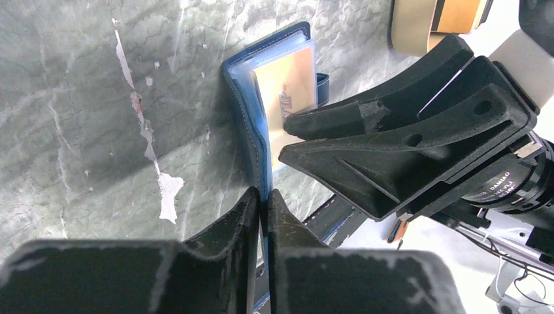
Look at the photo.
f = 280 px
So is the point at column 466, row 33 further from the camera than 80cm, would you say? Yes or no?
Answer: no
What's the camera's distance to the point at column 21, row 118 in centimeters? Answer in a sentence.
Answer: The camera sees the point at column 21, row 118 at a depth of 10.7cm.
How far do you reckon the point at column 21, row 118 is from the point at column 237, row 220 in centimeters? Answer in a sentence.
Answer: The point at column 21, row 118 and the point at column 237, row 220 are 9.3cm apart.
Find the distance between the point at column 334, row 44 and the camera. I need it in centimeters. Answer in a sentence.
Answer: Judging by eye, the point at column 334, row 44 is 23.9cm from the camera.
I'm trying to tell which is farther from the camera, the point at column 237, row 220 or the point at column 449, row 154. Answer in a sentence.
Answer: Comparing the point at column 449, row 154 and the point at column 237, row 220, the more distant object is the point at column 449, row 154.
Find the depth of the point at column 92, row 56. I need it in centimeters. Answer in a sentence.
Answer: Along the camera's viewing axis, the point at column 92, row 56 is 11.7cm out.
